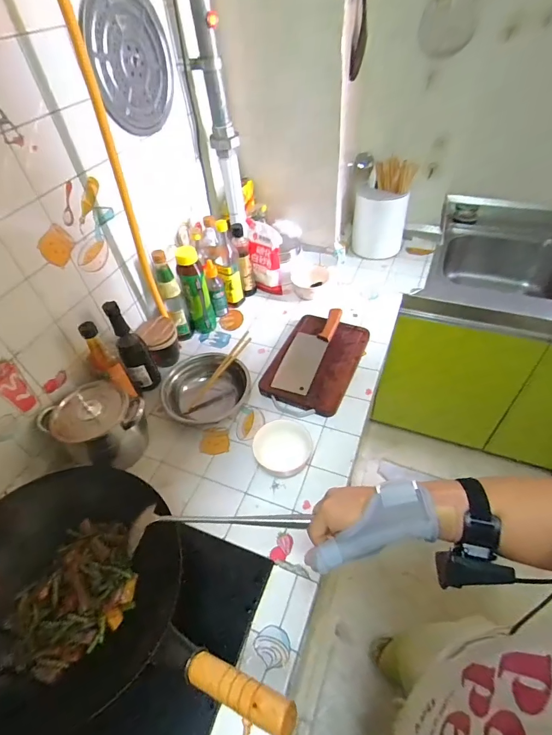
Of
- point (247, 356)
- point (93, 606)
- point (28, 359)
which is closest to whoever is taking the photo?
point (93, 606)

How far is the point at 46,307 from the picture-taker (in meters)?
0.696

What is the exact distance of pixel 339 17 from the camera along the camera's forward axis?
0.821m

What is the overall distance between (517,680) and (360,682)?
1101 millimetres

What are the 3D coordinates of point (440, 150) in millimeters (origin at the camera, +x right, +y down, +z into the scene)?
(475, -626, 1072)

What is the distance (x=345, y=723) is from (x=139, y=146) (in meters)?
1.595

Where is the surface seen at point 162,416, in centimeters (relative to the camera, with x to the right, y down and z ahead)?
(-25.6, 11.1, 84.1)

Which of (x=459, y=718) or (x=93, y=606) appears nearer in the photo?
(x=459, y=718)

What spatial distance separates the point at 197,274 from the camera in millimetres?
926

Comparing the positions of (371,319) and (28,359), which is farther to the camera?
(371,319)

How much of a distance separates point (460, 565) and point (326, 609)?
3.258ft

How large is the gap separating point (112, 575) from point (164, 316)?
58.8 centimetres

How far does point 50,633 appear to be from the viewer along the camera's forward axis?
1.678 feet

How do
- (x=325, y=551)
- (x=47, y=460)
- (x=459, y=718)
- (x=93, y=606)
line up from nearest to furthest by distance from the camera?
(x=459, y=718) < (x=325, y=551) < (x=93, y=606) < (x=47, y=460)

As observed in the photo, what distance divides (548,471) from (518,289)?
2.364 ft

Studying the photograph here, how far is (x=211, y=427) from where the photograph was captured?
797 millimetres

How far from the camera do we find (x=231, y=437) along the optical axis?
0.811 m

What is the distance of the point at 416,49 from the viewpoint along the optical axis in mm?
933

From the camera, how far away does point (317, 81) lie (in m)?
0.961

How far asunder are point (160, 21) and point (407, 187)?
724mm

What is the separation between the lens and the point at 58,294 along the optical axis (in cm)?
71.3

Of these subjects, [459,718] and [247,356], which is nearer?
[459,718]

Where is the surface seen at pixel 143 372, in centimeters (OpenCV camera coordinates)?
(-30.5, 1.2, 85.5)
